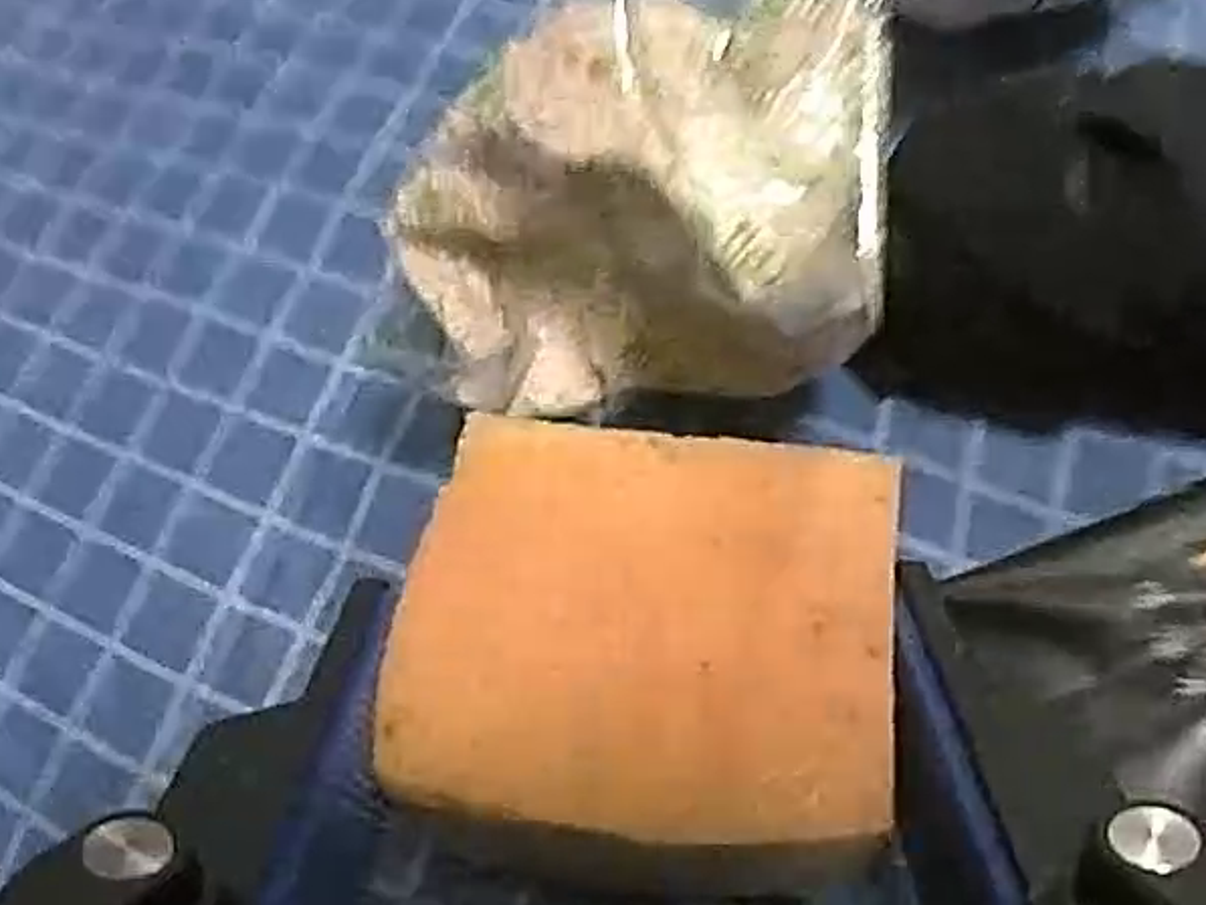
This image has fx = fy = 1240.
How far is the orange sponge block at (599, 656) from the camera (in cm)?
10.8
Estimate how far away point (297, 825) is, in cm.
8.3
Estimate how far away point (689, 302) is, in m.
0.139
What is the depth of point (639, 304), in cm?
14.4
